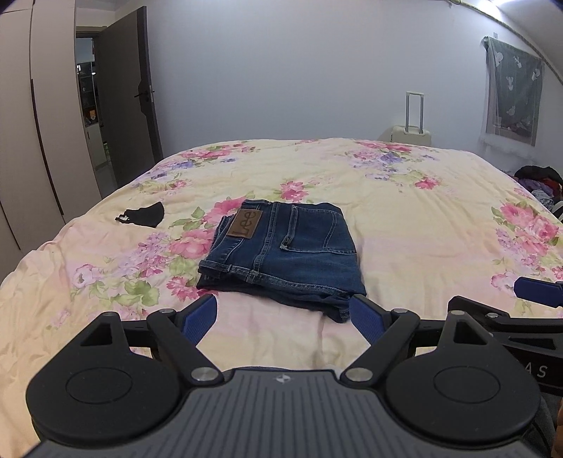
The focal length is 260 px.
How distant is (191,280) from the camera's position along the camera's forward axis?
0.44 m

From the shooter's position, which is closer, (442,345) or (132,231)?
(442,345)

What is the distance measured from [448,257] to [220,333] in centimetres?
43.1

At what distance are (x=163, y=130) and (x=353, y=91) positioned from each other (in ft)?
6.36

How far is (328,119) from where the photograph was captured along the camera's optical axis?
2168mm

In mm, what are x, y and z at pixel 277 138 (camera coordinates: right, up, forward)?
(-38, 894, 2325)

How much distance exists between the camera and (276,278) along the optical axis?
1.278ft

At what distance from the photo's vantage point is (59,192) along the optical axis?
1.30 m

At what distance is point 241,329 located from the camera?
0.34 meters

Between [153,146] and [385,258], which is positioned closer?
[385,258]

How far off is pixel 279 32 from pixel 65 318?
246.6 centimetres

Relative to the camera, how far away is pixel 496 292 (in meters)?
0.33

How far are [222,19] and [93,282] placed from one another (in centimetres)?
251.8

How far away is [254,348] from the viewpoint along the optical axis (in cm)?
31.7

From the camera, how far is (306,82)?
79.69 inches

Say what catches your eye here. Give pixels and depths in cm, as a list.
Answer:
- floral bed (405, 218): 57.0 cm
- black face mask (144, 215): 65.5 cm
- folded jeans (282, 254): 42.6 cm

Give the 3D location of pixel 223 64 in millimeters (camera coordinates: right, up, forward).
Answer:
(-539, 1582, 2031)

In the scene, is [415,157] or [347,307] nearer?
[347,307]
